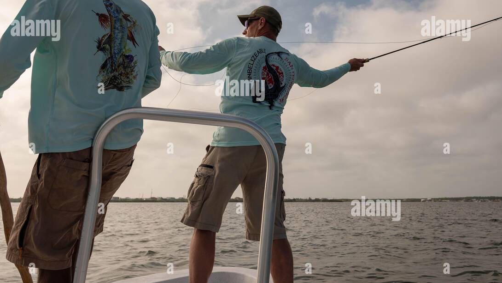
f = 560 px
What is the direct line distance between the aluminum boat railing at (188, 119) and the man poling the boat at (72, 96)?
About 42cm apart.
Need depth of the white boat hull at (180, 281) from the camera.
Estimated at 337cm.
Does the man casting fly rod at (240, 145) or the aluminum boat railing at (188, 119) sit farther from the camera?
That's the man casting fly rod.
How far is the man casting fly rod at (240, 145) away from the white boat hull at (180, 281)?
They're about 112cm apart.
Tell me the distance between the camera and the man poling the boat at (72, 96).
Its depth is about 194cm.
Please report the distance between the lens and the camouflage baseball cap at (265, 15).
Maybe 311cm.
